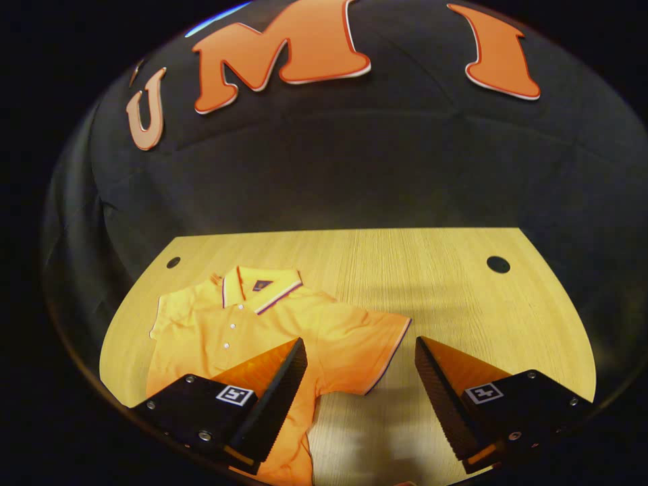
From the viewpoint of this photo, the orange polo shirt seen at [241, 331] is 30.3 cm away.
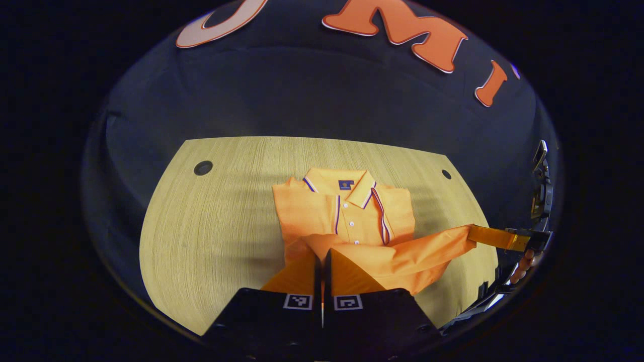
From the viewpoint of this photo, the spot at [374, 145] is 55.6 cm away.
